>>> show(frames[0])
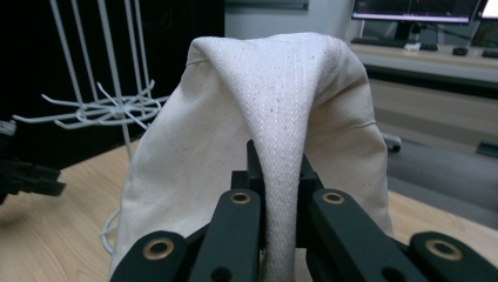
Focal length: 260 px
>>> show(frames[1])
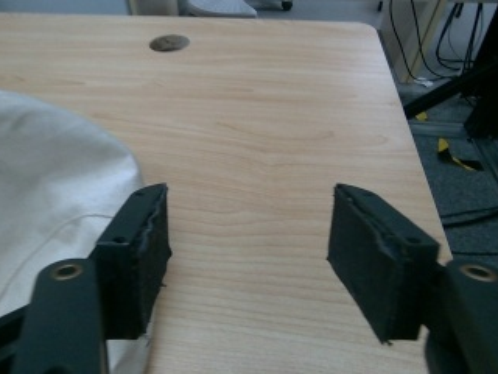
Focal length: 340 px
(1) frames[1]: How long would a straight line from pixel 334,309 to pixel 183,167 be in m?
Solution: About 0.145 meters
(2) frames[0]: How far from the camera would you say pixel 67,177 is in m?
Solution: About 0.534 meters
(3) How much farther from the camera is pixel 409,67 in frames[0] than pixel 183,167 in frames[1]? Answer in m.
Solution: 0.883 meters
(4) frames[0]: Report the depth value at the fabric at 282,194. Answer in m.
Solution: About 0.078 meters
